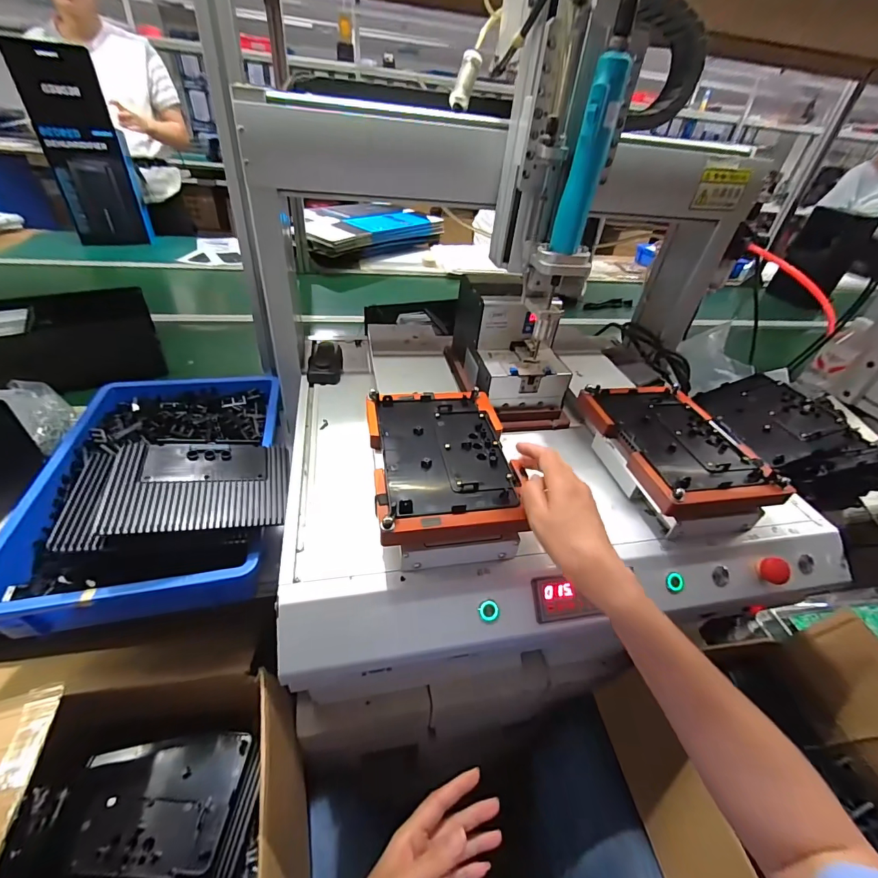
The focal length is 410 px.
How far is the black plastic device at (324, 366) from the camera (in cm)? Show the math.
Opposite edges: (324, 340), (324, 385)
Real size ≈ 7.6 cm
Size in pixels = 385 - 340 = 45 px
Depth = focal length * real size / size in pixels = 410 * 7.6 / 45 = 69.2 cm
